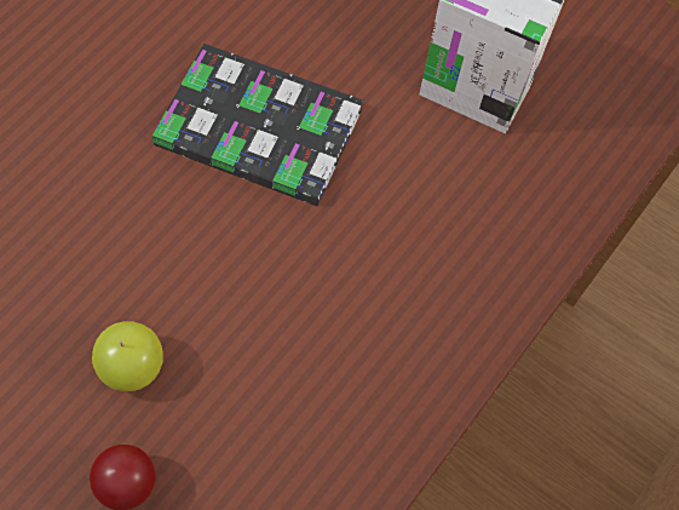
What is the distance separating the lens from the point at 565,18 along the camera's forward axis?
3.594 ft

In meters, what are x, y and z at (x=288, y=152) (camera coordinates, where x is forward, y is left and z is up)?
(0.989, 0.052, 0.105)

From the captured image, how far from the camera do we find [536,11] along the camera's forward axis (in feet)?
2.95

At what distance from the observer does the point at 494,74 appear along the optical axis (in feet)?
3.13

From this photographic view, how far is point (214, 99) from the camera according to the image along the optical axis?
1.01m

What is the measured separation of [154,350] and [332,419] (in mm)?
176

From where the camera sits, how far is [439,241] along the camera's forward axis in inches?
38.36

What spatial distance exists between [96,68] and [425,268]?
417mm

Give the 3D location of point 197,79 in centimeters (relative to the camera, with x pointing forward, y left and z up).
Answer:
(102.0, 15.0, 18.5)

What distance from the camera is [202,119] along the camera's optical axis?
100.0cm

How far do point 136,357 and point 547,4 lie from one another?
49.5 cm

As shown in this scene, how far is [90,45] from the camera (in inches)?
41.49

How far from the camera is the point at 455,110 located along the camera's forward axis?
103.7 cm

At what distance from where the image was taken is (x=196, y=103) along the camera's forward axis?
39.67 inches

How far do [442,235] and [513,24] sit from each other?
0.22 m

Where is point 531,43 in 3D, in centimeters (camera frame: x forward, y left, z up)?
(89.2, -17.5, 19.3)

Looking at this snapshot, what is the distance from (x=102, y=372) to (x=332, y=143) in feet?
1.08
